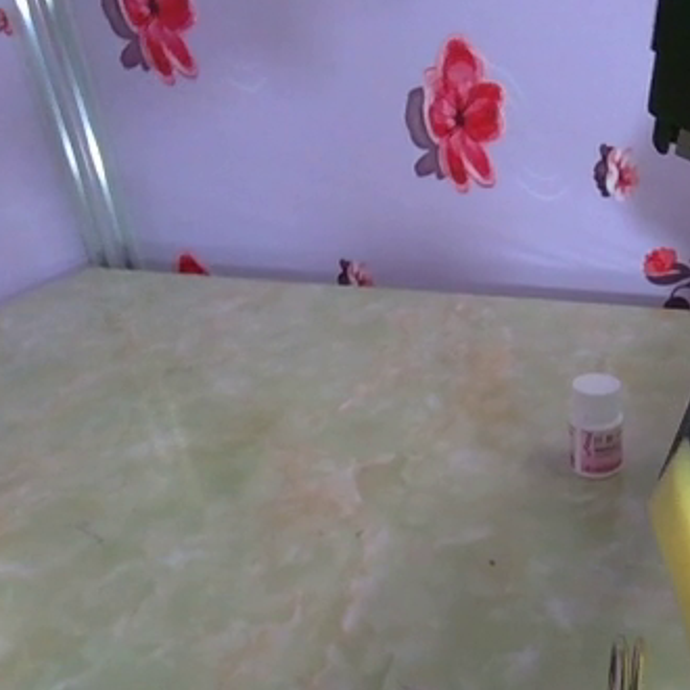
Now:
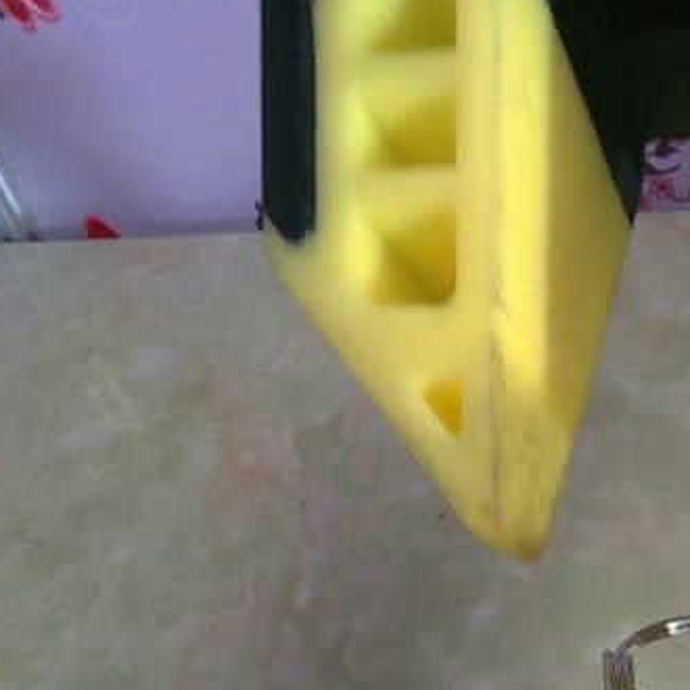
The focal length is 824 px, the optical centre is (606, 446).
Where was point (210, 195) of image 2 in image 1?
[299, 248]
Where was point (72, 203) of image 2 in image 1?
[171, 241]
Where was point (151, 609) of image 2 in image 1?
[201, 613]
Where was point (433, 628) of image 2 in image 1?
[476, 667]
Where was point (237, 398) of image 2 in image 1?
[304, 430]
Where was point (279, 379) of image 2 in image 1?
[346, 418]
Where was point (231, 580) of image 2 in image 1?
[281, 596]
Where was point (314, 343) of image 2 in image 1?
[384, 391]
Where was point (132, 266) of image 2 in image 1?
[218, 301]
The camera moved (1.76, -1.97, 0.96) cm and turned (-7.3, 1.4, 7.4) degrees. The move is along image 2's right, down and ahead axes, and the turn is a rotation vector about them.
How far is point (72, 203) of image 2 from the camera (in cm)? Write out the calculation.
In image 1: (171, 241)
Lens distortion: too large to triangulate
Depth ~ 74.5 cm
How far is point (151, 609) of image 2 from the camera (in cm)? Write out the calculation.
In image 1: (201, 613)
Lens distortion: small
With the camera's turn undone = (201, 613) rotated by (7.3, -1.4, -7.4) degrees = (203, 559)
Disparity in x = 203 - 151 = 52 px
Pixels from centre = 203 - 606 = -403 px
Depth = (focal length * move right - pixels from centre * move ahead) / disparity = (824 * 1.76 - (-403) * 0.96) / 52 = (1450.24 - (-386.88)) / 52 = 1837.12 / 52 = 35.3 cm
